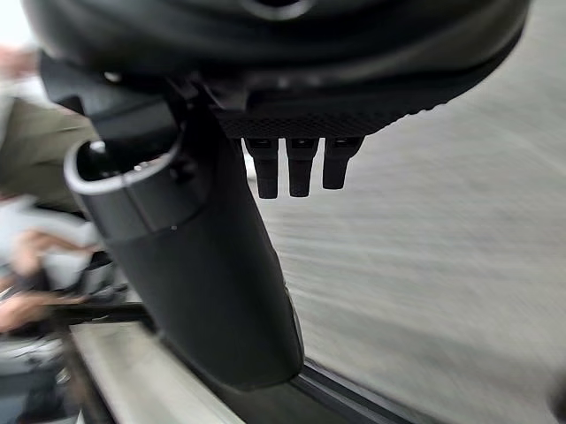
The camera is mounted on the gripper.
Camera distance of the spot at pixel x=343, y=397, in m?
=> approximately 0.661 metres
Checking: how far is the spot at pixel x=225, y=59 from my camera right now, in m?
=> approximately 0.044 metres
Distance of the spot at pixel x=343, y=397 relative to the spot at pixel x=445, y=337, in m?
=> approximately 0.301 metres
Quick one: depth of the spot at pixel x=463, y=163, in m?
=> approximately 0.591 metres
